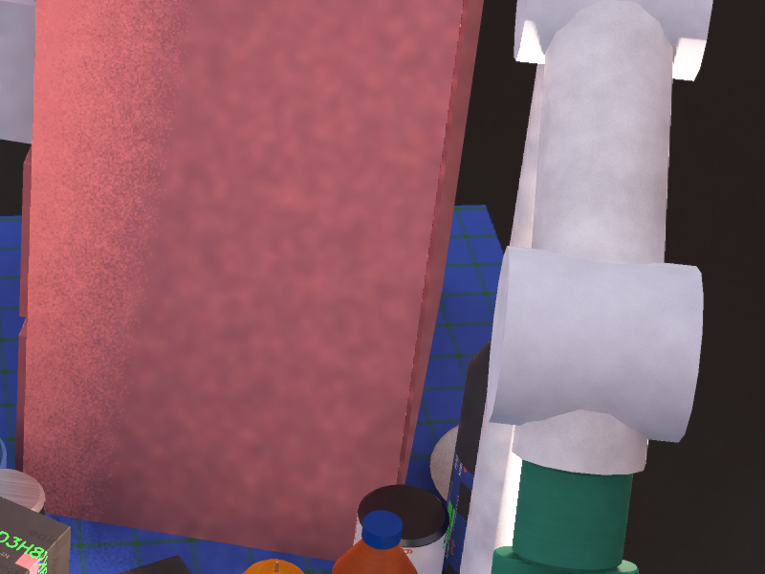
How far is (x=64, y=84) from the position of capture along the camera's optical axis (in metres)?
2.00

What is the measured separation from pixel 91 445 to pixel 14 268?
36.8 centimetres

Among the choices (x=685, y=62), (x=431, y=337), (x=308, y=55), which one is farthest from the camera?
(x=431, y=337)

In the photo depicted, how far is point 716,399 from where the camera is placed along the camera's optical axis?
3.60m

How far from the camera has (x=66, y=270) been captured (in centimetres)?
210.6

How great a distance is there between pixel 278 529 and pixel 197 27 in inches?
19.00

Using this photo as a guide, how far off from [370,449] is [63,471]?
0.863 feet

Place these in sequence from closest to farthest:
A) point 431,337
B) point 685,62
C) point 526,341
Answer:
point 526,341 < point 685,62 < point 431,337

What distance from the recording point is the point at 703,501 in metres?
3.43

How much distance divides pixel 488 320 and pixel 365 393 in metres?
0.42

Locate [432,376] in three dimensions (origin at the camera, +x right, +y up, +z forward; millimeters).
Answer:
(46, -82, 2462)

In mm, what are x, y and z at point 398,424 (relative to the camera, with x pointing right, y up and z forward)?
(13, -110, 2153)

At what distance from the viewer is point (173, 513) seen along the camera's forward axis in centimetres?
224.1

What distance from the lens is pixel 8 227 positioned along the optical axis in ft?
8.46

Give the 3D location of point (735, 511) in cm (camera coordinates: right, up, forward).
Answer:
(45.2, -28.7, 342.2)

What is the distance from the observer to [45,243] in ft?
6.87

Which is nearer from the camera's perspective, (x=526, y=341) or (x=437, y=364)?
(x=526, y=341)

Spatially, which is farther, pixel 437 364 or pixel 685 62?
pixel 437 364

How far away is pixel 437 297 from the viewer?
2.43m

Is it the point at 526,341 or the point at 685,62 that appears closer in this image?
the point at 526,341

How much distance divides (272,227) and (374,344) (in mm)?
132

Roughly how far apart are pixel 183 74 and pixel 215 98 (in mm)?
30

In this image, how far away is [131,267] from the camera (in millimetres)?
2096
